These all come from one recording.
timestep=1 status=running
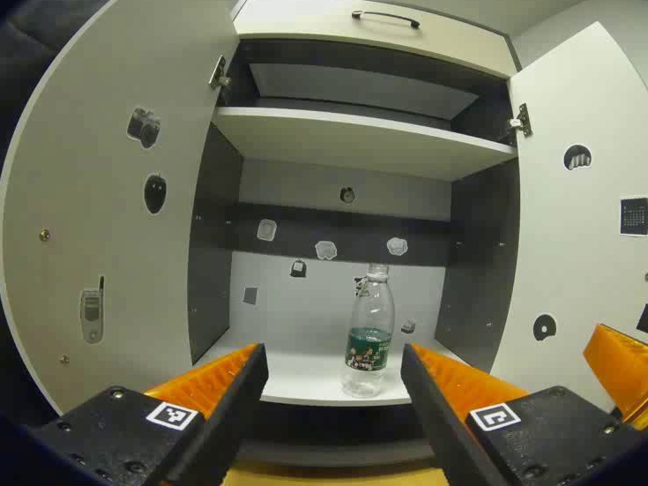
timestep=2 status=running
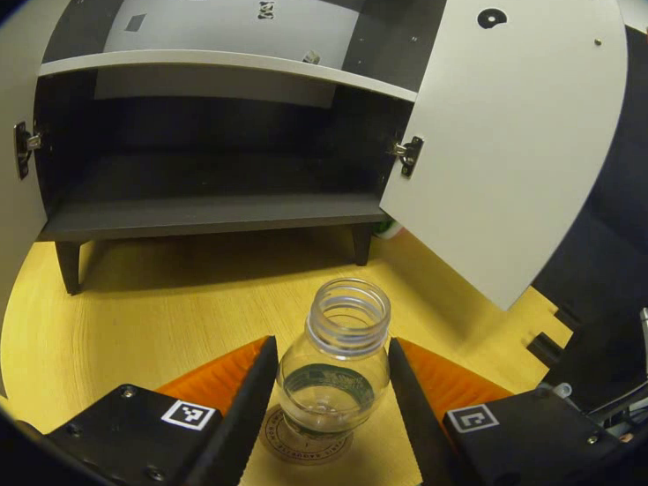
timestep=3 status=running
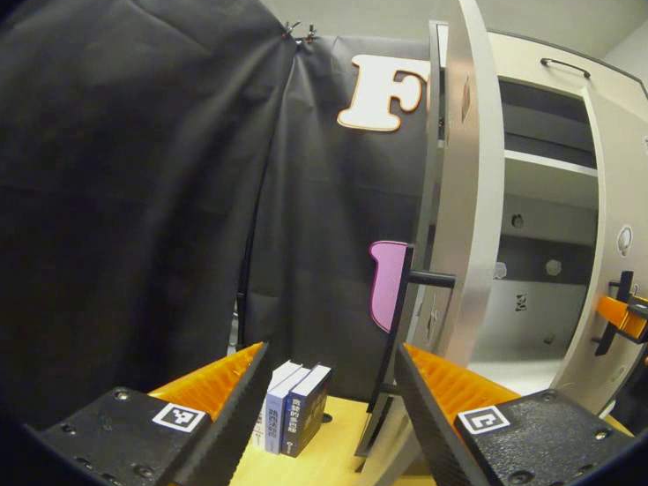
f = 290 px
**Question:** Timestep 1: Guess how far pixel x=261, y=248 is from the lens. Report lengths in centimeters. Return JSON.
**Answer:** {"result_cm": 59.4}

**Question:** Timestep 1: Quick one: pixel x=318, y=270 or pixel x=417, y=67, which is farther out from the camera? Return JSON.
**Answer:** {"result": "pixel x=318, y=270"}

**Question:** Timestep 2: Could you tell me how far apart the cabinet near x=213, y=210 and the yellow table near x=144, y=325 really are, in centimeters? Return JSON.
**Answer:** {"result_cm": 17.8}

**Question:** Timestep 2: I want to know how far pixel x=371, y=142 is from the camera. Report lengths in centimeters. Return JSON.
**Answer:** {"result_cm": 41.3}

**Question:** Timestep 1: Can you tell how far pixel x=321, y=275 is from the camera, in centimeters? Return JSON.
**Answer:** {"result_cm": 59.5}

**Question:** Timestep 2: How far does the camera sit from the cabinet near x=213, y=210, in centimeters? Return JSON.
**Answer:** {"result_cm": 29.8}

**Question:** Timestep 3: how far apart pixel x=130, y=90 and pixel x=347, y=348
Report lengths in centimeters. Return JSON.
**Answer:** {"result_cm": 80.9}

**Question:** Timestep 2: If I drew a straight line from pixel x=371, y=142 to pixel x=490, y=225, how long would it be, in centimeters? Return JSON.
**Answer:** {"result_cm": 25.1}

